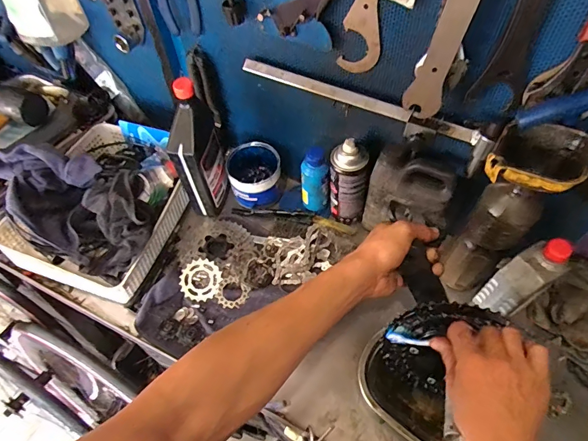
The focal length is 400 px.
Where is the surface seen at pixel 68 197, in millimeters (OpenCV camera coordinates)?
(-407, -41, 726)

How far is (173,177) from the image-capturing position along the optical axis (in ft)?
2.46

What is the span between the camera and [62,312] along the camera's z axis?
1.11 metres

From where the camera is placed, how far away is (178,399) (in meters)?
0.33

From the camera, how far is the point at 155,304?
673 mm

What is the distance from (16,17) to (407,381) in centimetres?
64.0

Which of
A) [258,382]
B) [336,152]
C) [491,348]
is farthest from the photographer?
[336,152]

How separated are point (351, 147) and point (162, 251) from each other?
38.7 cm

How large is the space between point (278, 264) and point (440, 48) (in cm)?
42.4

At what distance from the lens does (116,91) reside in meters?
0.90

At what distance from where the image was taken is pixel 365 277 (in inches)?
17.24

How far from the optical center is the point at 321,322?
1.332 ft

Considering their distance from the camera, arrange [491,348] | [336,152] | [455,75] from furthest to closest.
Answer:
[336,152], [455,75], [491,348]

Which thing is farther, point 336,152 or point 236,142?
point 236,142

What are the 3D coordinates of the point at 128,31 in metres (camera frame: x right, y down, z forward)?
(-0.296, -0.338, 0.721)

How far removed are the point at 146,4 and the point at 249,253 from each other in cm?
44.9

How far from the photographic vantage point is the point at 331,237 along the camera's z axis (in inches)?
28.36

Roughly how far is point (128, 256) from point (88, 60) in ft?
1.60

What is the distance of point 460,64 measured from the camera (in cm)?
49.0

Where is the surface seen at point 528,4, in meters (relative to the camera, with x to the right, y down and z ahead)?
(0.248, -0.228, 0.417)

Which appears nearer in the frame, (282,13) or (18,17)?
(18,17)

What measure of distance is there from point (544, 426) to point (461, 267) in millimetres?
250

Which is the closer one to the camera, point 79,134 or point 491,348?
point 491,348
